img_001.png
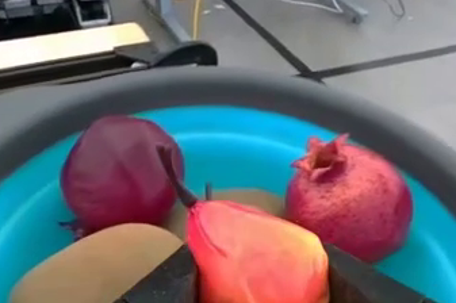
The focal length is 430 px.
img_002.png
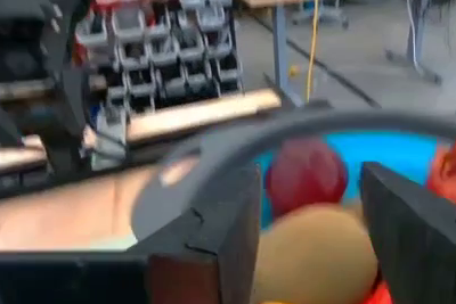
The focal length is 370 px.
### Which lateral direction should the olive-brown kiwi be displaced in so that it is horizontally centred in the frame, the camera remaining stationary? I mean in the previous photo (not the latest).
right

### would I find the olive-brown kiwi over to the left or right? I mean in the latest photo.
right

